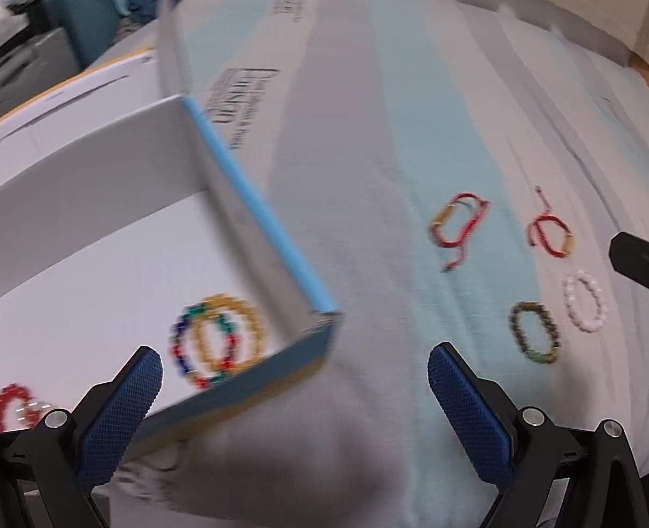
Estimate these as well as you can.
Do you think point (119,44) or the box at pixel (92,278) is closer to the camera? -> the box at pixel (92,278)
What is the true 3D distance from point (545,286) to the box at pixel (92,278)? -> 467 mm
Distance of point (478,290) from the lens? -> 293 mm
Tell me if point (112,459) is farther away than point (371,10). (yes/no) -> no
